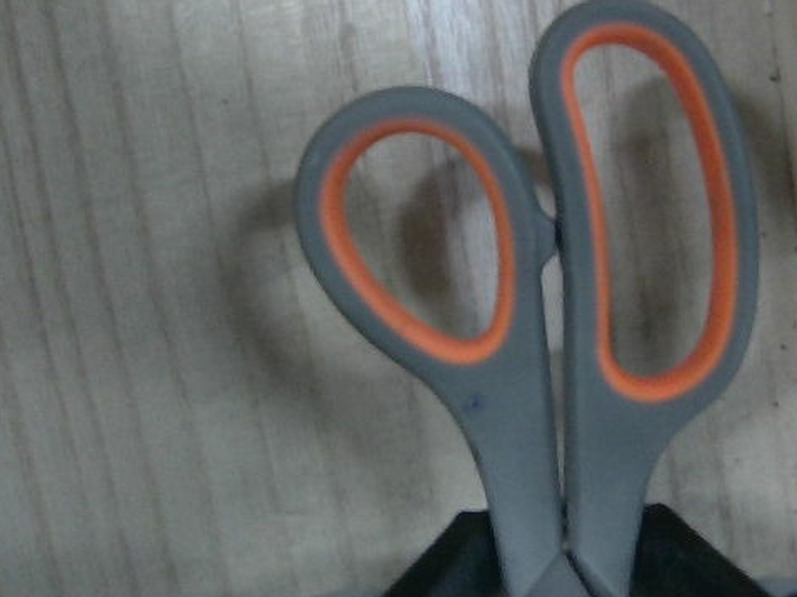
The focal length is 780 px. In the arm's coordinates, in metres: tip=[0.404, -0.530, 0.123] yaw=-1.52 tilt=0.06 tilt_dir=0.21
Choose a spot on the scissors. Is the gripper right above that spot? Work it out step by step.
Scissors: at (562, 541)
Going straight down, the gripper lands at: (559, 541)
Error right in the image ≈ -0.001 m
Error up in the image ≈ 0.014 m
Image right, in the arm's axes = (cos(yaw), sin(yaw)) = (cos(-1.52), sin(-1.52)) = (0.051, -0.999)
Image up, in the arm's axes = (-sin(yaw), cos(yaw)) = (0.999, 0.051)
Move = error right · image right + error up · image up = -0.001 · (0.051, -0.999) + 0.014 · (0.999, 0.051) = (0.014, 0.002) m
New position = tip + move = (0.404, -0.530) + (0.014, 0.002) = (0.418, -0.528) m
Length of the move = √(0.014² + 0.002²) = 0.014 m
Lined up (within 0.02 m)? 0.014 < 0.02, so yes
